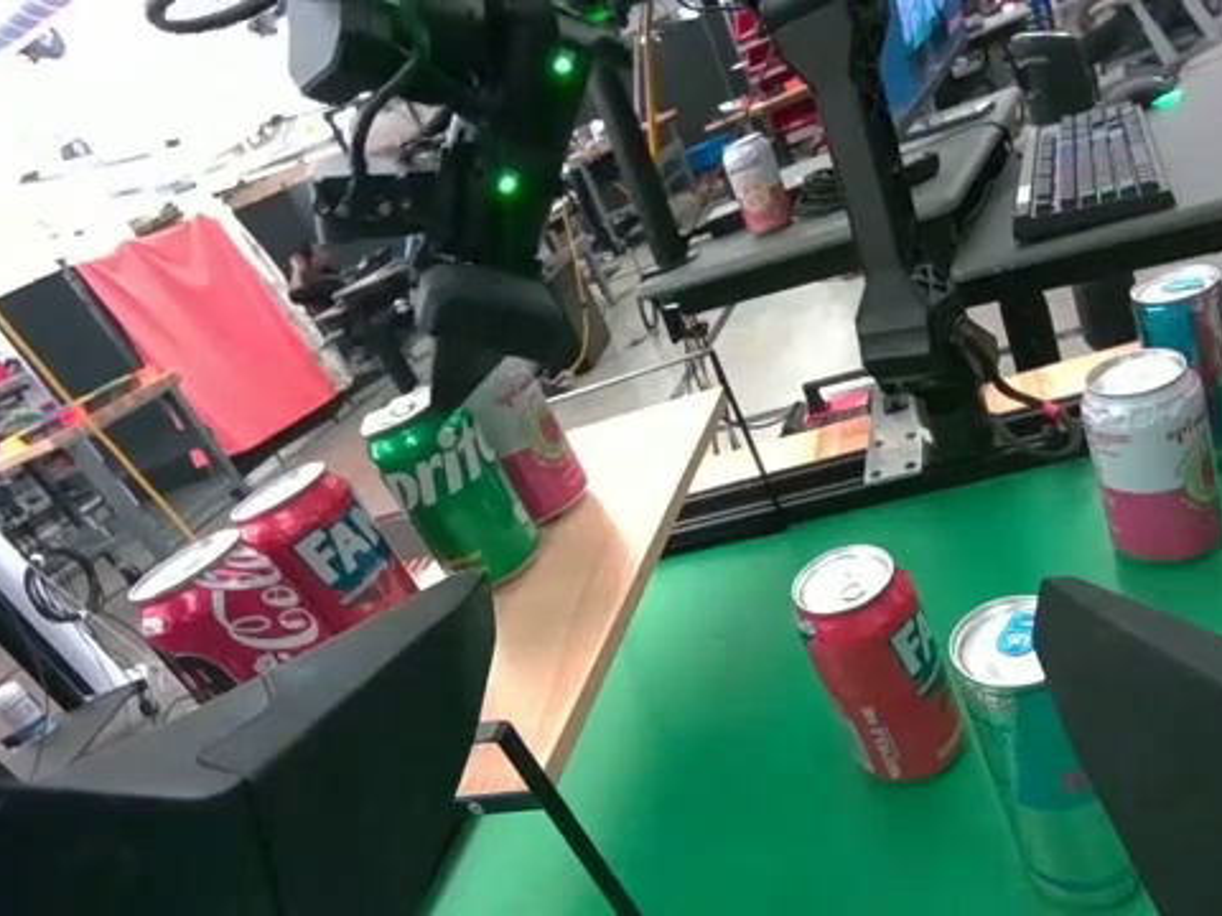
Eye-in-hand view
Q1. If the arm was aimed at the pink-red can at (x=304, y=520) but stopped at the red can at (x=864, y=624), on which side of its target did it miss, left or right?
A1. right

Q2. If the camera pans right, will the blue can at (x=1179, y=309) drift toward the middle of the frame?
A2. yes

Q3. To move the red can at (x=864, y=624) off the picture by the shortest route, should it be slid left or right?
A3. right

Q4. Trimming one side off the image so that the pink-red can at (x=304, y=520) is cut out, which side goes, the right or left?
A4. left

